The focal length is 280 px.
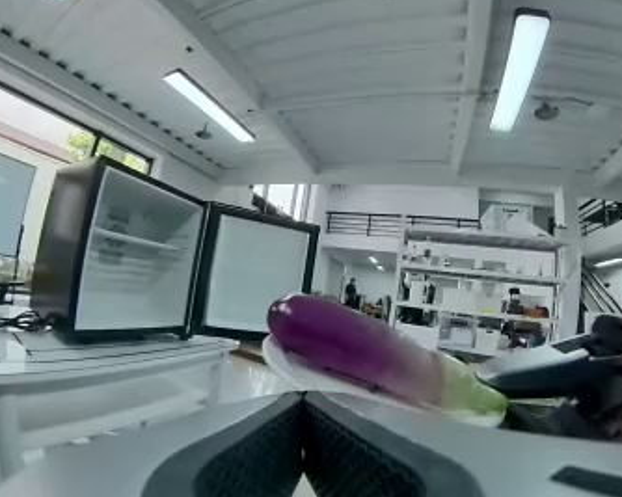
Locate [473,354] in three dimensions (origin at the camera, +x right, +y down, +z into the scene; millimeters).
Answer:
(1718, 1100, 2639)

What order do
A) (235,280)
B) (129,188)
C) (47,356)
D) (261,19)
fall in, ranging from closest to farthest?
(47,356) → (129,188) → (235,280) → (261,19)

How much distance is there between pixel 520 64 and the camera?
134.8 centimetres

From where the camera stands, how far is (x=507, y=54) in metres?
1.35

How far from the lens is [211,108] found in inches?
94.46

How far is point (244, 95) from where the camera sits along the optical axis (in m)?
2.43

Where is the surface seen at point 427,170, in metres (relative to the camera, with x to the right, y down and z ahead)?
(1.555, -1.046, 3.575)

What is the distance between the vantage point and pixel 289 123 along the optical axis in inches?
125.79

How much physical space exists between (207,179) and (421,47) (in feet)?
12.04

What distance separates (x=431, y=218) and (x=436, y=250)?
1.29 meters

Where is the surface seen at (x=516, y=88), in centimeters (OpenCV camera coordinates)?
(142.3, -110.4, 156.8)

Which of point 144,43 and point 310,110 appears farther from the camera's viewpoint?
point 310,110

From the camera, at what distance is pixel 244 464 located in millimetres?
69

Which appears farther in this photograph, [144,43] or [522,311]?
[522,311]

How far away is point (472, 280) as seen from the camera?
9.732 ft

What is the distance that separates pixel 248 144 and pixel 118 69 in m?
1.90

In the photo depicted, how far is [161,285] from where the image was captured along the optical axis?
0.93 m

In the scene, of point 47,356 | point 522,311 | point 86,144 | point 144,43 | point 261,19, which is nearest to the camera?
point 47,356

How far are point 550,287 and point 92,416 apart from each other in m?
4.22

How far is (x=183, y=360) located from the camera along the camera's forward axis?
2.366 ft

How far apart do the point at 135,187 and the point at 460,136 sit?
3021mm

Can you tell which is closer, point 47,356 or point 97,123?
point 47,356

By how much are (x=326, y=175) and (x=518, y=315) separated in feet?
9.84
